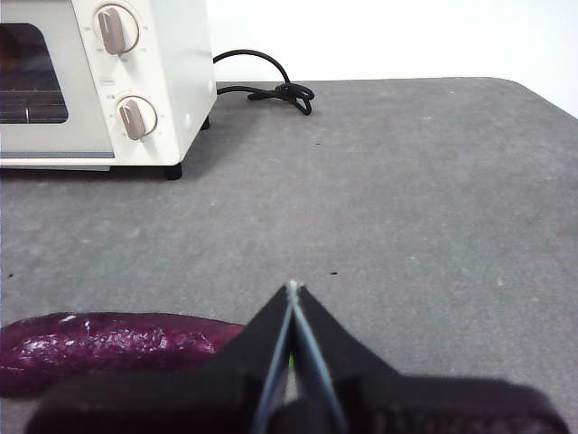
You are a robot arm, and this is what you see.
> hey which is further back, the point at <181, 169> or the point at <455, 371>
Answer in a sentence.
The point at <181, 169> lies farther out.
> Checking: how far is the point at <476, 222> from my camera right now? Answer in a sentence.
It's roughly 37.3 cm from the lens.
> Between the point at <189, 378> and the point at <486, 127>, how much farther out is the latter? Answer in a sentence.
The gap is 50.5 cm.
